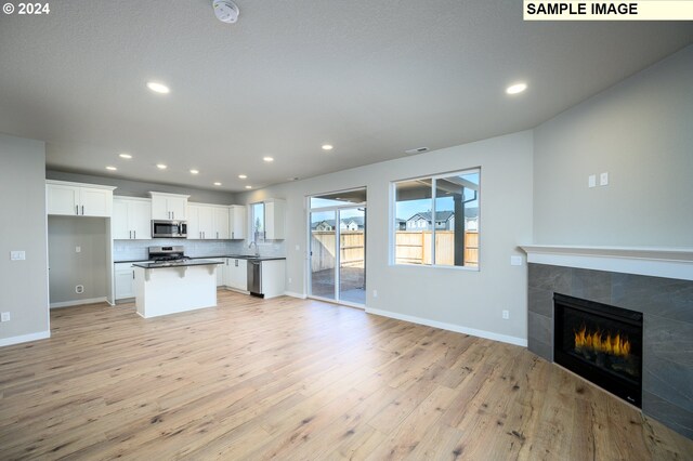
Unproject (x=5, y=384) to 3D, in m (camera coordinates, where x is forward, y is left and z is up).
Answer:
(2.67, 3.27, -1.48)

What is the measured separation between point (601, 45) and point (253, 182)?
6402 mm

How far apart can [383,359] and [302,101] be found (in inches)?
116

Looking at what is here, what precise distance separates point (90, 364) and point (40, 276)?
5.88 ft

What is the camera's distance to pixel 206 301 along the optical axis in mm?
5551

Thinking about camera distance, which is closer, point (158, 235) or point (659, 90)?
point (659, 90)

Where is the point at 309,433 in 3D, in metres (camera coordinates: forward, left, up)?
(2.00, 0.27, -1.46)

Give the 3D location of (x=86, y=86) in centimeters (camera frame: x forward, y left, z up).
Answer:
(244, 229, 127)

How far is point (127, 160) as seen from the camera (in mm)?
4844

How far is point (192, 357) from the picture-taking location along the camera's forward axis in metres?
3.27

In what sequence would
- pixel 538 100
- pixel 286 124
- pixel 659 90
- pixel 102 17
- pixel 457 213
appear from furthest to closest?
pixel 457 213
pixel 286 124
pixel 538 100
pixel 659 90
pixel 102 17

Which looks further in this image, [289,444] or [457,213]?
[457,213]

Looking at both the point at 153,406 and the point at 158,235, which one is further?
the point at 158,235

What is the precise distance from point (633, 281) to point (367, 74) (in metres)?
2.86

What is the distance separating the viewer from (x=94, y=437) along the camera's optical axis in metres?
1.96

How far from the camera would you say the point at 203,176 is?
6.22 m

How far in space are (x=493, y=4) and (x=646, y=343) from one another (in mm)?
2787

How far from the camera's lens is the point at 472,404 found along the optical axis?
7.72 feet

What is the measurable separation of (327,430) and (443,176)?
3.72m

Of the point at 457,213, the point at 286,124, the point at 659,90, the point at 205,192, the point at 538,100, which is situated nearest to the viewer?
the point at 659,90

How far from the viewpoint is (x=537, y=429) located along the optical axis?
205 centimetres

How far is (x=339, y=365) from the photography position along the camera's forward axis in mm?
3059

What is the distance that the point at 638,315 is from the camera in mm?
2340
